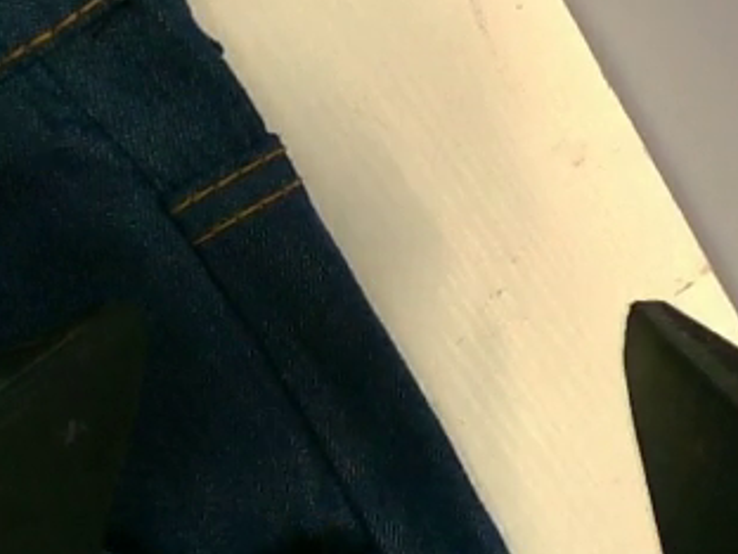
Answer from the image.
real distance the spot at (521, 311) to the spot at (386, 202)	3.9 centimeters.
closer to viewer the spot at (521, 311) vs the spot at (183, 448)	The spot at (183, 448).
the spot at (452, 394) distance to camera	19.5 centimeters.
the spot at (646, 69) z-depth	20.7 centimeters.
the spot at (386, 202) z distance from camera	18.8 centimeters.
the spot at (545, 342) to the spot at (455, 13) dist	7.4 centimeters.
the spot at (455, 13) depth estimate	19.2 centimeters.
